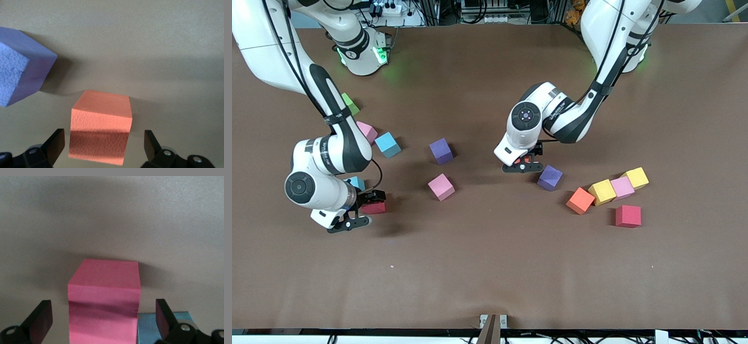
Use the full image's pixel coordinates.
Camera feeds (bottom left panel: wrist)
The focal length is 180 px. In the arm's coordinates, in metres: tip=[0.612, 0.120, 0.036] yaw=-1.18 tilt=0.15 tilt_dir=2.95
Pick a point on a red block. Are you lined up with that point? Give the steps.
Red block: pixel (104, 303)
Where the gripper would land: (104, 301)
Offset right in the image ≈ 0.002 m
Offset up in the image ≈ 0.010 m
Image right, in the arm's axes = (cos(yaw), sin(yaw)) = (cos(-1.18), sin(-1.18)) = (0.381, -0.925)
Image up, in the arm's axes = (-sin(yaw), cos(yaw)) = (0.925, 0.381)
Move = offset right × image right + offset up × image up = 0.002 × (0.381, -0.925) + 0.010 × (0.925, 0.381) = (0.010, 0.002) m
Goal = tip + move = (0.612, 0.120) + (0.010, 0.002) = (0.622, 0.122) m
Distance to move = √(0.010² + 0.002²) = 0.010 m
Lined up (within 0.02 m)? 0.010 < 0.02, so yes
